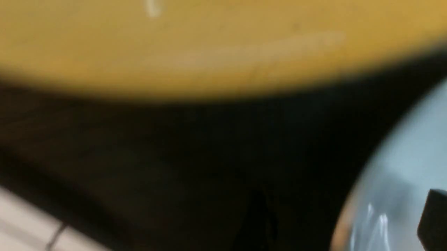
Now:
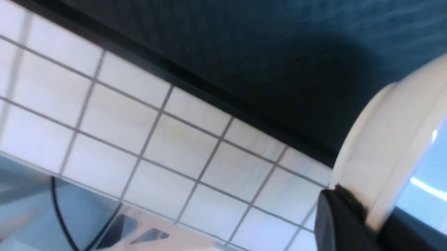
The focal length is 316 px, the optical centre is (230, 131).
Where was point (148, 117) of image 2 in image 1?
out of view
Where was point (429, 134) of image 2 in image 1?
moved
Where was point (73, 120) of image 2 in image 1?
out of view
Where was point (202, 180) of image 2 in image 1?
out of view
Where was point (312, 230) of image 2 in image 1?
out of view
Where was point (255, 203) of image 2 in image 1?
out of view
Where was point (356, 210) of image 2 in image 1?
on the gripper
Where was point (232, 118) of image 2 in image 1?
out of view
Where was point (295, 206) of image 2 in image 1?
out of view
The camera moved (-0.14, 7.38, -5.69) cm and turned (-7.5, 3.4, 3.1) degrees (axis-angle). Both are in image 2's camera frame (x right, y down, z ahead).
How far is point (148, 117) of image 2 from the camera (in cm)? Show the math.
Same point in image 1: out of view, so can't triangulate
Estimated depth: about 23.0 cm
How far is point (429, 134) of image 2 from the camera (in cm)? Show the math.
Same point in image 1: it moved, so can't triangulate
Estimated depth: about 8.0 cm
